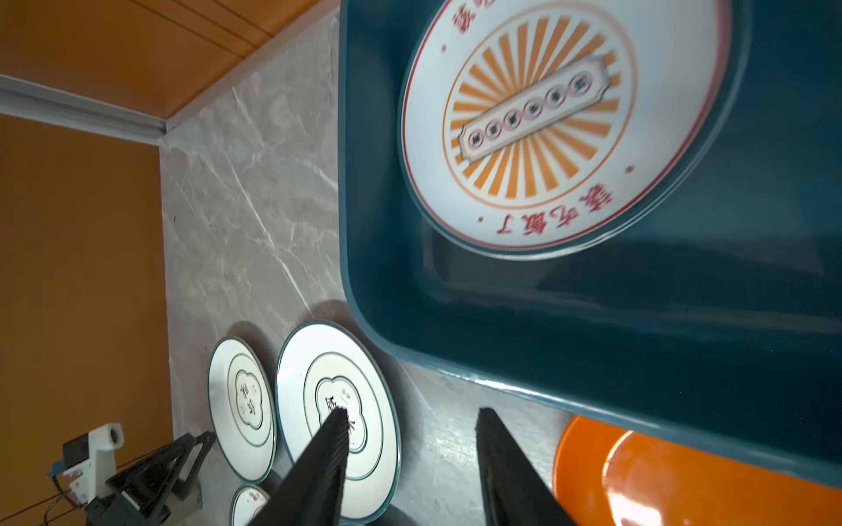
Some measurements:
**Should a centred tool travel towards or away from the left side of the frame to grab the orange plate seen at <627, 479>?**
Away from

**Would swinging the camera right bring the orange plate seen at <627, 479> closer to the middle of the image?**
Yes

